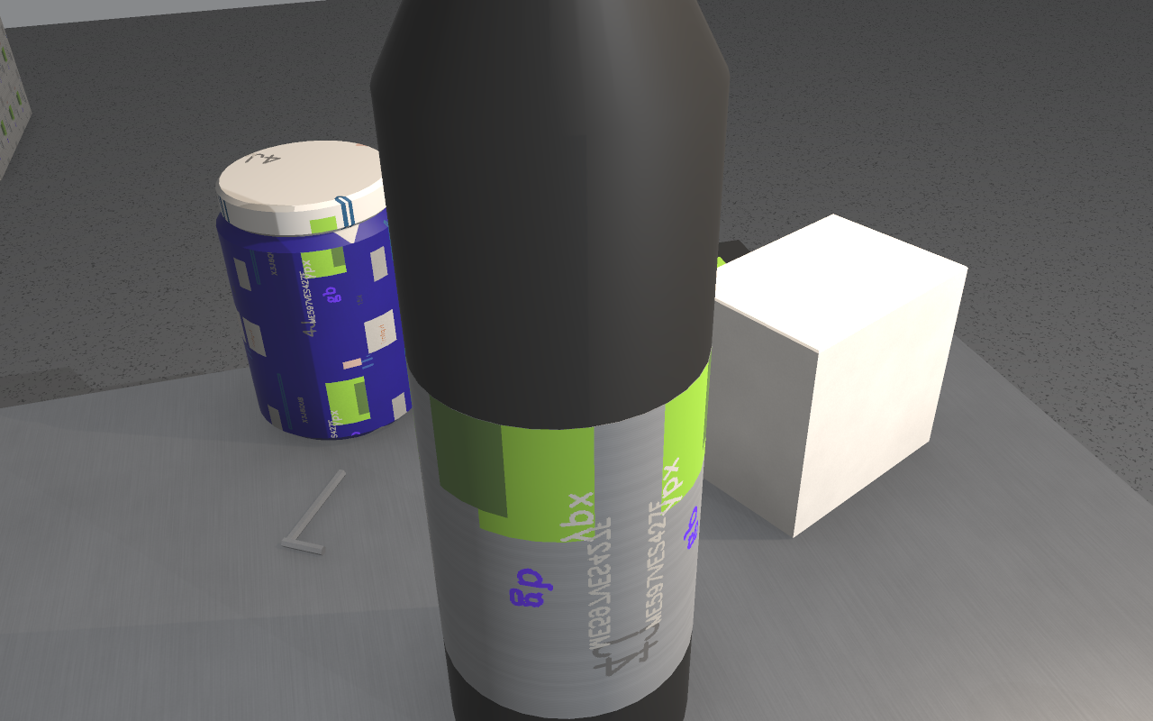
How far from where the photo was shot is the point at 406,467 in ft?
1.59

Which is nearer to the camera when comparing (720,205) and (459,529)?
(720,205)

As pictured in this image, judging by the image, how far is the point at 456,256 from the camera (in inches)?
9.18

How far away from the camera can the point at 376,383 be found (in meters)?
0.49

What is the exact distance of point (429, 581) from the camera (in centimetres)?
42.2

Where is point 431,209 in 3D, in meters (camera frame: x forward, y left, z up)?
(0.231, 0.033, 0.035)

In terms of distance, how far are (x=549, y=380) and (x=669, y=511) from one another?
0.07 metres

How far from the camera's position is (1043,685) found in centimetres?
37.3

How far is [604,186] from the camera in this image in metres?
0.22

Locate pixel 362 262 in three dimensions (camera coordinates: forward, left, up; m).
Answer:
(0.453, 0.097, 0.044)

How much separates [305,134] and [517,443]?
9.955 ft

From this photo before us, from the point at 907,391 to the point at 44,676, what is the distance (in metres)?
0.38

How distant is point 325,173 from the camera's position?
461 millimetres

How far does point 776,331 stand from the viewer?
1.309 ft

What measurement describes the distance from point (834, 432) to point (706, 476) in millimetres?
72

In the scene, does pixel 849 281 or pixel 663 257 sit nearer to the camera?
pixel 663 257

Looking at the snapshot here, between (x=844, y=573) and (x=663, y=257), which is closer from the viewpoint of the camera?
(x=663, y=257)

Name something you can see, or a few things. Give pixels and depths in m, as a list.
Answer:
- jar (315,287): 0.449 m
- box (824,366): 0.393 m
